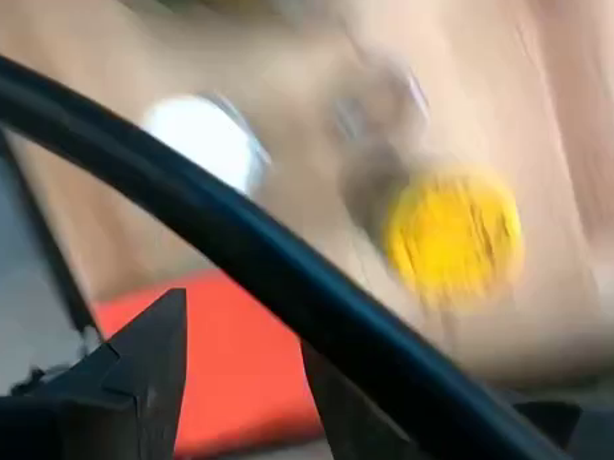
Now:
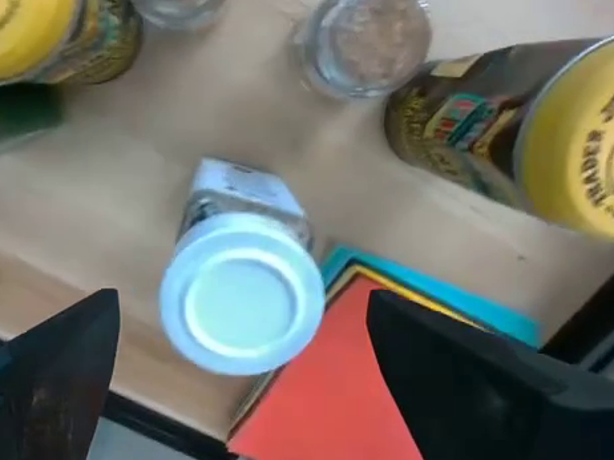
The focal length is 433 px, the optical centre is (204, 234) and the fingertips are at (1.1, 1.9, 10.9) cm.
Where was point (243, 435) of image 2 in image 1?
[114, 305]
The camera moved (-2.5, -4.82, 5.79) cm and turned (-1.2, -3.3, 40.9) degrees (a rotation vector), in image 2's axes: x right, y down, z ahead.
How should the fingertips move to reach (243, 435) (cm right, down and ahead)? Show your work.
Same point in image 1: (114, 305)
Lens distortion: small
Without the rotation = (114, 305) rotated by (1.2, 3.3, -40.9) degrees = (202, 329)
Disparity in y = 329 - 435 = -106 px
Pixels from centre = 329 - 234 = 95 px
Depth = (focal length × move down - pixels from centre × move ahead) / disparity = (433 × (-4.82) - 95 × 5.79) / (-106) = (-2087.06 - 550.05) / (-106) = -2637.11 / (-106) = 24.9 cm
Right of the camera = (x - centre x) × depth / focal length = (243 - 204) × 24.9 / 433 = 2.2 cm
Down from the camera = (y - centre y) × depth / focal length = (435 - 234) × 24.9 / 433 = 11.6 cm
From the fingertips = (right, down, depth) - fingertips = (2.2, 11.6, 24.9) - (1.1, 1.9, 10.9) = (1.1, 9.7, 14.0) cm
Would the fingertips close on that exact spot? no
